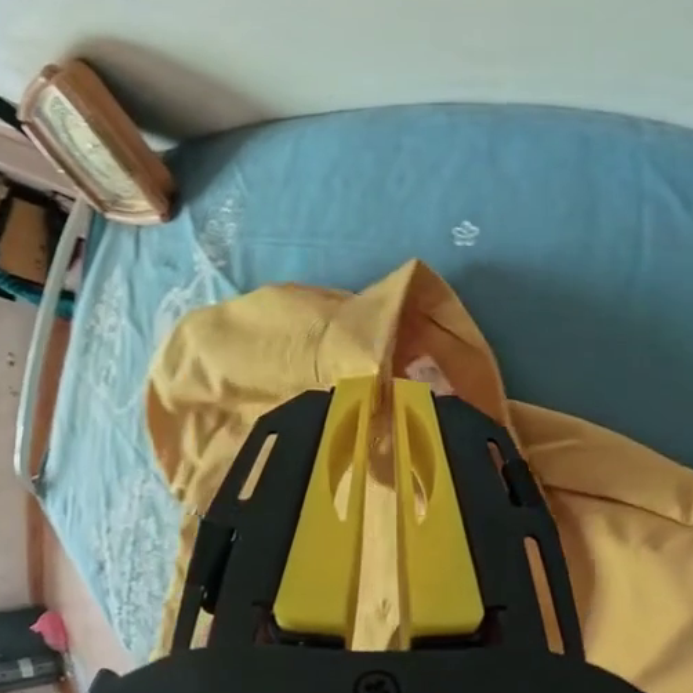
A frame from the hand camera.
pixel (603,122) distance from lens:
30.2 cm
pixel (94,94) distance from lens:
51.3 cm
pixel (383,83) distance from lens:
43.4 cm
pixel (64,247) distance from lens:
93.6 cm
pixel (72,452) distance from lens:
89.6 cm
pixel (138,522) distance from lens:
64.8 cm
